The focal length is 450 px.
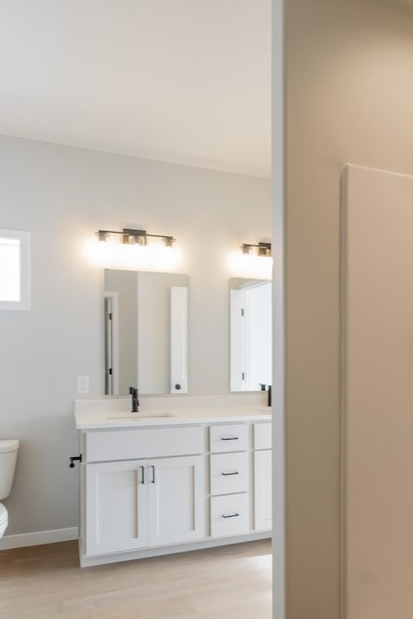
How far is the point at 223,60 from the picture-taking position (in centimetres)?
228

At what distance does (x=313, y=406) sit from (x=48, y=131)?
2.46 m

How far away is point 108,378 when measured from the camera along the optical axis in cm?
311

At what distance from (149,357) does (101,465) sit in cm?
91

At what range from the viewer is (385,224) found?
168cm

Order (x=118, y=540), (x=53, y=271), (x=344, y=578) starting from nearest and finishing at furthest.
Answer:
(x=344, y=578) → (x=118, y=540) → (x=53, y=271)

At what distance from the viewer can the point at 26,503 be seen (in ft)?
9.43

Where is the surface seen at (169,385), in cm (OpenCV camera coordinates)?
(-26, 56, 322)

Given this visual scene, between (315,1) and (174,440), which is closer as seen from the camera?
(315,1)

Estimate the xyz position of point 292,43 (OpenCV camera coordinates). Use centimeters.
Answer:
(31, -94, 168)

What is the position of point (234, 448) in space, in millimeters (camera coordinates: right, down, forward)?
(177, 888, 2754)

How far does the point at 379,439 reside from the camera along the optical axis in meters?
1.60

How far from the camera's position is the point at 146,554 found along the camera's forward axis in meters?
2.60

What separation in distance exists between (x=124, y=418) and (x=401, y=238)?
6.42 ft

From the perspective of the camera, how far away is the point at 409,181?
5.67ft

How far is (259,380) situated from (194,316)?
2.34 feet

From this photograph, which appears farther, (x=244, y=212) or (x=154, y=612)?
(x=244, y=212)

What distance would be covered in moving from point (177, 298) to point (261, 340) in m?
0.71

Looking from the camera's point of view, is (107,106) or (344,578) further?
(107,106)

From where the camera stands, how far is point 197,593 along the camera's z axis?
2.17m

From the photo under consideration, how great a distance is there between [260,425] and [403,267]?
152 cm

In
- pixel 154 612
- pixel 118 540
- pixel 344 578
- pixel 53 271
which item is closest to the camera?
pixel 344 578

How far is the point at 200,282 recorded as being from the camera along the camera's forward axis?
11.1ft
